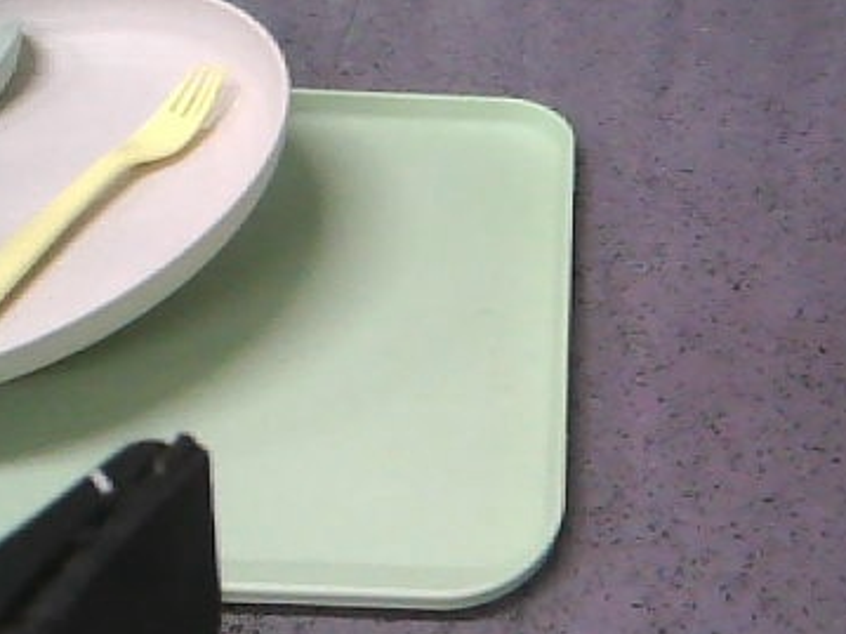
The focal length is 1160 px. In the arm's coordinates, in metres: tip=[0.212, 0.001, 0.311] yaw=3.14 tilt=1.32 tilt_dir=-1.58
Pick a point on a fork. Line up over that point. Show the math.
Fork: pixel (170, 130)
Spot straight below the gripper: below the picture
Gap right in the picture: about -0.164 m
Gap up in the picture: about 0.335 m
Picture right, in the arm's axes = (cos(yaw), sin(yaw)) = (cos(3.14), sin(3.14)) = (-1.000, 0.002)
Picture up, in the arm's axes = (-sin(yaw), cos(yaw)) = (-0.002, -1.000)
Move = gap right * picture right + gap up * picture up = -0.164 * (-1.000, 0.002) + 0.335 * (-0.002, -1.000) = (0.163, -0.335) m
Goal = tip + move = (0.212, 0.001) + (0.163, -0.335) = (0.375, -0.334) m
Distance to move = sqrt(0.163^2 + (-0.335)^2) = 0.373 m
Lined up to begin with (within 0.02 m)? 0.373 >= 0.02, so no
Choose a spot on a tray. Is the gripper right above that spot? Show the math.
Tray: pixel (364, 359)
Spot straight below the gripper: below the picture
Gap right in the picture: about -0.072 m
Gap up in the picture: about 0.225 m
Picture right, in the arm's axes = (cos(yaw), sin(yaw)) = (cos(3.14), sin(3.14)) = (-1.000, 0.002)
Picture up, in the arm's axes = (-sin(yaw), cos(yaw)) = (-0.002, -1.000)
Move = gap right * picture right + gap up * picture up = -0.072 * (-1.000, 0.002) + 0.225 * (-0.002, -1.000) = (0.072, -0.225) m
Goal = tip + move = (0.212, 0.001) + (0.072, -0.225) = (0.284, -0.224) m
Distance to move = sqrt(0.072^2 + (-0.225)^2) = 0.236 m
Lined up (within 0.02 m)? 0.236 >= 0.02, so no
